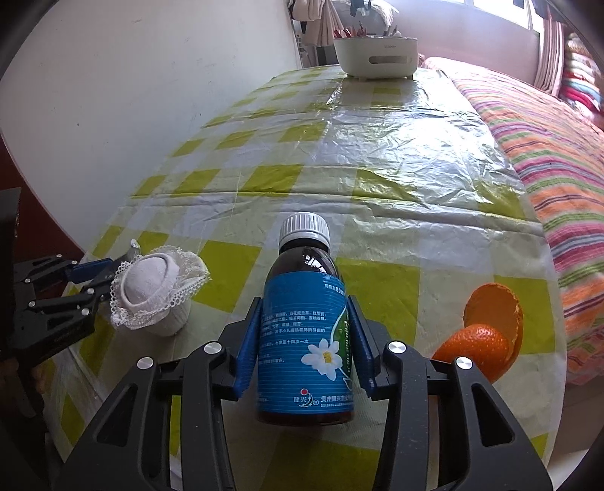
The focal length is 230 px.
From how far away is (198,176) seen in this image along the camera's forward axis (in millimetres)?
274

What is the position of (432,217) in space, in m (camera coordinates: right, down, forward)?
(0.098, -0.023, 0.157)

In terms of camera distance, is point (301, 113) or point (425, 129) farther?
point (301, 113)

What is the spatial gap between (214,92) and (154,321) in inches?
32.73

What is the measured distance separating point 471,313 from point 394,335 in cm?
4.4

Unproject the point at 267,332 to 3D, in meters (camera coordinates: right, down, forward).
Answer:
(-0.015, 0.036, 0.093)

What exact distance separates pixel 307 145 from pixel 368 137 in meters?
0.07

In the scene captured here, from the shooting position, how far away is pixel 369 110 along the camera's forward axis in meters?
0.30

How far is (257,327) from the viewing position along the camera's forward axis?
101mm

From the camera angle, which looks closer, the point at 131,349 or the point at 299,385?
the point at 299,385

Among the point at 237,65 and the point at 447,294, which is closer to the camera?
the point at 447,294

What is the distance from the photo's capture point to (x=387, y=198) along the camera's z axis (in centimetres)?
17.9

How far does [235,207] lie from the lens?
21.2 cm

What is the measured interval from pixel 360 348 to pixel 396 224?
4.16 inches

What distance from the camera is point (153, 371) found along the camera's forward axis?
0.06 m

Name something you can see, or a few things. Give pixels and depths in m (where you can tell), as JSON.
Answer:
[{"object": "white basket", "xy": [378, 57], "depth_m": 0.374}, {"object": "brown medicine bottle", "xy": [306, 340], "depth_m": 0.085}, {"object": "striped bedspread", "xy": [547, 151]}]

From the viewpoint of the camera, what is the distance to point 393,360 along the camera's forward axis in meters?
0.07

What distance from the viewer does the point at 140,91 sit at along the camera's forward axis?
15.62 inches
